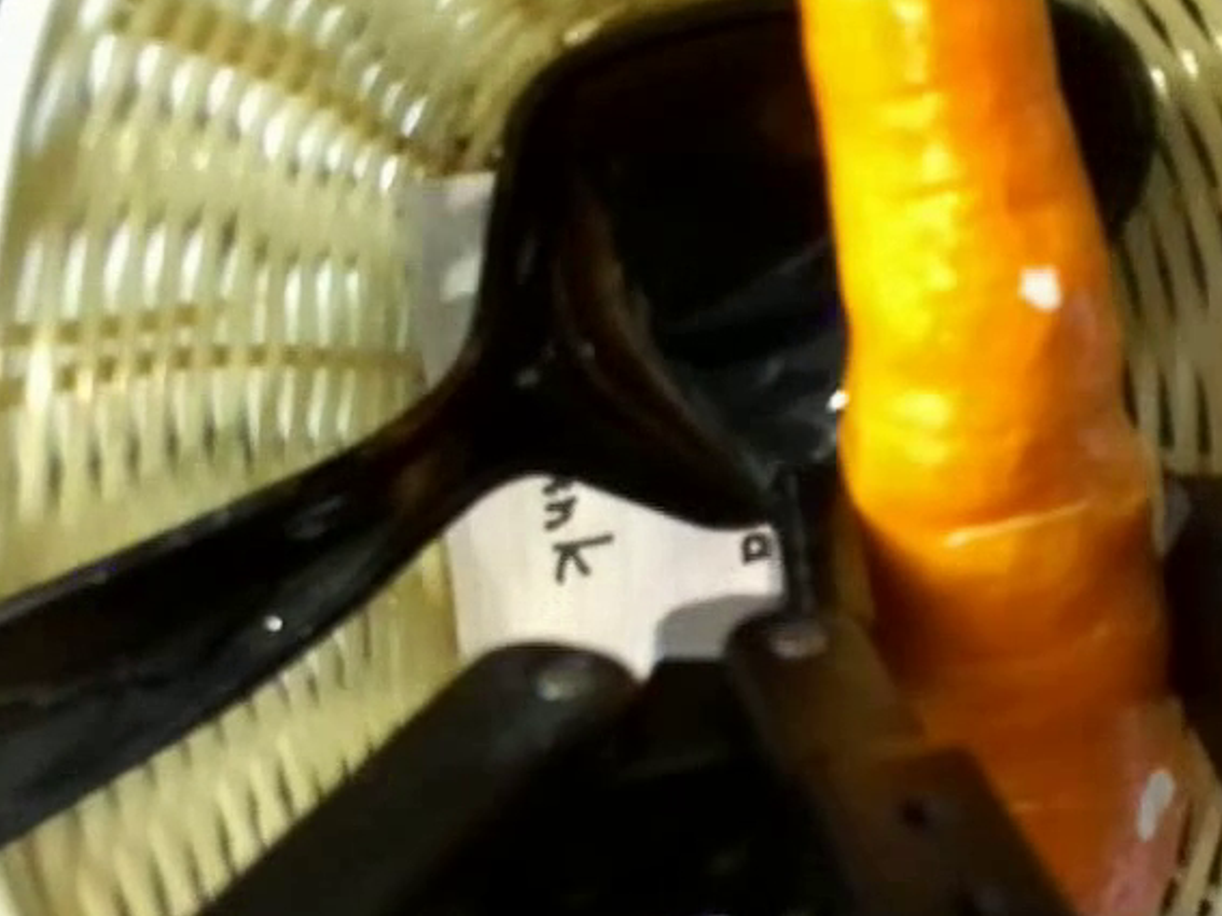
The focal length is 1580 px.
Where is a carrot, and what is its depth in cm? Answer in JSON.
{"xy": [996, 468], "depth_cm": 13.9}
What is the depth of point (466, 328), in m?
0.18
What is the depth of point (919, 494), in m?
0.14
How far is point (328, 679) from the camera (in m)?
0.20
